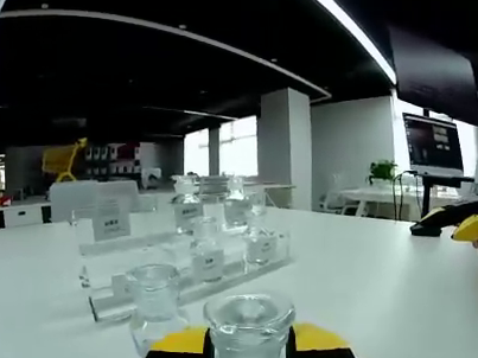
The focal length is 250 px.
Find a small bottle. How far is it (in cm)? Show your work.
Position in the image: (208, 256)
Edges: (207, 217), (207, 281)
Span in the image = 281 − 217 = 64 px
Physical span ≈ 8.9 cm
Depth = focal length × physical span ÷ span in the image = 250 × 8.9 ÷ 64 = 34.8 cm
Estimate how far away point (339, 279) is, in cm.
34.9
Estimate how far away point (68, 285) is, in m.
0.301
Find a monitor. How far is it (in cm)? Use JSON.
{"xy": [432, 138], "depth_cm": 81.7}
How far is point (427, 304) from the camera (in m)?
0.237
